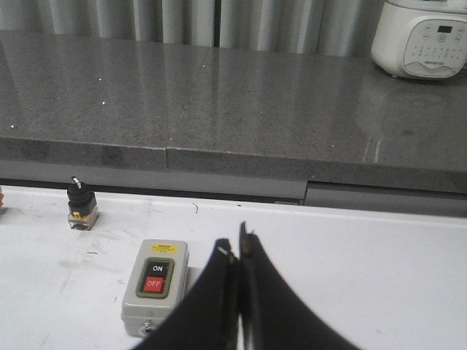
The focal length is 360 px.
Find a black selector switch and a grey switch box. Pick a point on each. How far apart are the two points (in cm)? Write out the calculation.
Black selector switch: pixel (81, 203), depth ~ 49.1 cm
Grey switch box: pixel (155, 286), depth ~ 37.3 cm
Gap in the image plane ~ 14.5 cm
Depth gap = 49.1 - 37.3 = 11.8 cm
Distance = sqrt(gap in the image plane**2 + depth gap**2) = sqrt(14.5**2 + 11.8**2) = 18.7 cm
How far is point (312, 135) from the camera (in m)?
0.603
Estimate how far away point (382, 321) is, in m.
0.417
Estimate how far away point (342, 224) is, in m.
0.556
